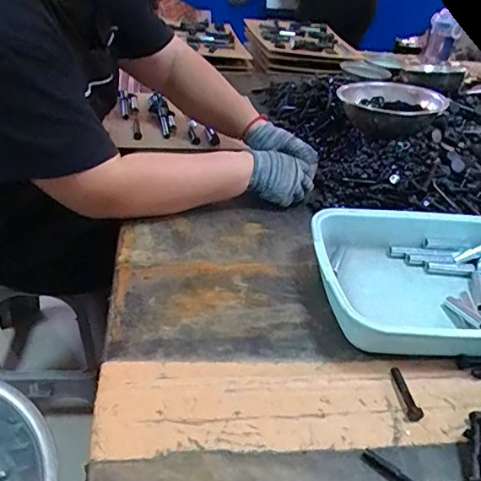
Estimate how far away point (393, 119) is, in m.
0.956
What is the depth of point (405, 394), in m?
0.498
